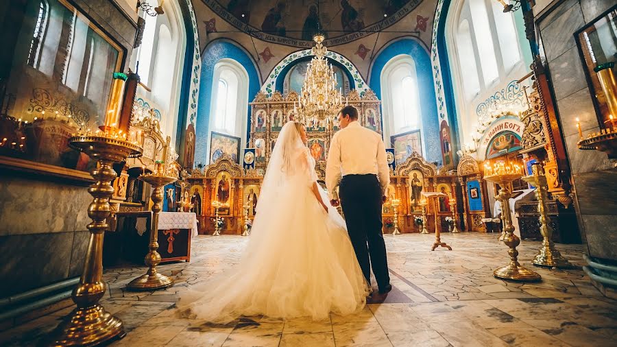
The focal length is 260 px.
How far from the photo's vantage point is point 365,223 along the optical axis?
7.50 feet

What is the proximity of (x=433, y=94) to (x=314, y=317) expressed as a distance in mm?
12476

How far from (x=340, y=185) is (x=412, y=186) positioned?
349 inches

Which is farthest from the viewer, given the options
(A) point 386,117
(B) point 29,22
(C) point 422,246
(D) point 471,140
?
(A) point 386,117

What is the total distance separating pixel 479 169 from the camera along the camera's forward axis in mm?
9156

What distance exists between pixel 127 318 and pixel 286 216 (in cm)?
131

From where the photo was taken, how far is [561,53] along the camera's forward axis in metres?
2.66

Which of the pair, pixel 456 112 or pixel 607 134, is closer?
pixel 607 134

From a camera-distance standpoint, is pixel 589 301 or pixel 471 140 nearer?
pixel 589 301

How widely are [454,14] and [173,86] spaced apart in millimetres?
11682

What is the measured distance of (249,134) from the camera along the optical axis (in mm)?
13234

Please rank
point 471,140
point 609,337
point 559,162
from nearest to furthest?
point 609,337 → point 559,162 → point 471,140

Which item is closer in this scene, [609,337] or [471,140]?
[609,337]

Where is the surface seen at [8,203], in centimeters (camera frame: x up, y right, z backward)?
(-20, -206, -176)

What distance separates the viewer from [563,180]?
3.83m

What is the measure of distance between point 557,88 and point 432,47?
1074 centimetres

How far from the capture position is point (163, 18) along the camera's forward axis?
9.24m

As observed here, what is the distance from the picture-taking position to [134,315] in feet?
5.95

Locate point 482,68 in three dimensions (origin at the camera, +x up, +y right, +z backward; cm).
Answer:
(384, 641, -940)

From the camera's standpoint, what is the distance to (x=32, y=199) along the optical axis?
1.92 metres

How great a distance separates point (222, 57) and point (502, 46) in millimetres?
11829

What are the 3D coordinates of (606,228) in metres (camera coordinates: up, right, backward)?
(-0.48, 2.61, -2.25)

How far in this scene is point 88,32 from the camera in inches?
98.4
